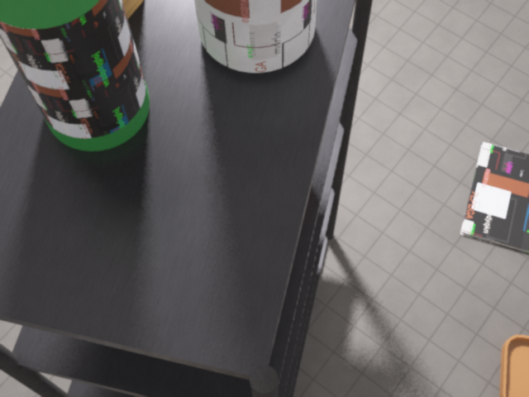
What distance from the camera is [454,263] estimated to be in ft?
3.491

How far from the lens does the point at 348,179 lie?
1127 millimetres

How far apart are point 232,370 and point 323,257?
69.5 cm

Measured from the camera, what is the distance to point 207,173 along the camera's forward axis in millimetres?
425

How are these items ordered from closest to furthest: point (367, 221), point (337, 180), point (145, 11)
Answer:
point (145, 11), point (337, 180), point (367, 221)

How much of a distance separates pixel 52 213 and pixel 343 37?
209 mm

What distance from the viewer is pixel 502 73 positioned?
47.51 inches

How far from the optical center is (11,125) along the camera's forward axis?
0.442m

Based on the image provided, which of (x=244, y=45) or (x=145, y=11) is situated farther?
(x=145, y=11)

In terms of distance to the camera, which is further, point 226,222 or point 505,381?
point 505,381

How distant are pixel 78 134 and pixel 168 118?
0.181 feet

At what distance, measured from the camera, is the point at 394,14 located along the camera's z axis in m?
1.264

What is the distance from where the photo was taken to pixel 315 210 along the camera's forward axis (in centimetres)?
58.3

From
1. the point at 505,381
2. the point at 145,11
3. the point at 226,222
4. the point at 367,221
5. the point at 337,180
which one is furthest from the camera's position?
the point at 367,221

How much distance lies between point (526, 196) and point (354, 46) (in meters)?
0.559

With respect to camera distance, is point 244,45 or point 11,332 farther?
point 11,332

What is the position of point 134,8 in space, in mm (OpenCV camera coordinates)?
(-85, -123, 476)

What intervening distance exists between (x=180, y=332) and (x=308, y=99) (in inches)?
6.32

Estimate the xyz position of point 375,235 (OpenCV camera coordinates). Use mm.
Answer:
(165, 54, 1086)

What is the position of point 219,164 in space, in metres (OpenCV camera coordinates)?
(-0.026, -0.020, 0.427)

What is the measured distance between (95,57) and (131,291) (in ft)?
0.408

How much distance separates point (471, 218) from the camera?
1083 millimetres

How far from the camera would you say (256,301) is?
39.0 centimetres
